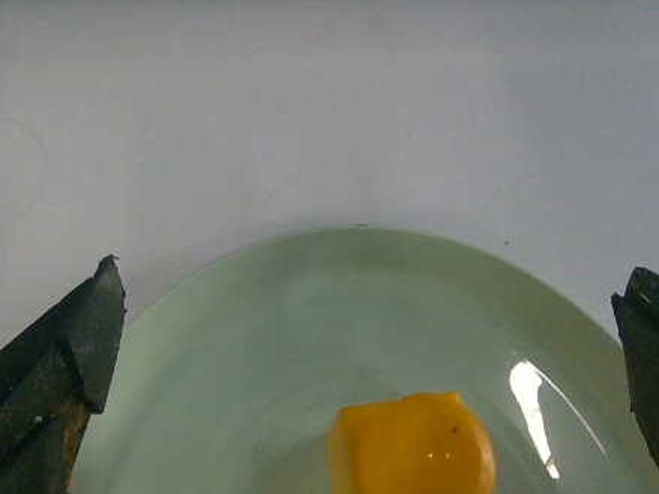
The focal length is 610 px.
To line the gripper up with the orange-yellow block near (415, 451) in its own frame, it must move 44 millimetres down.
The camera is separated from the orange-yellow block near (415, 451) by 125 millimetres.
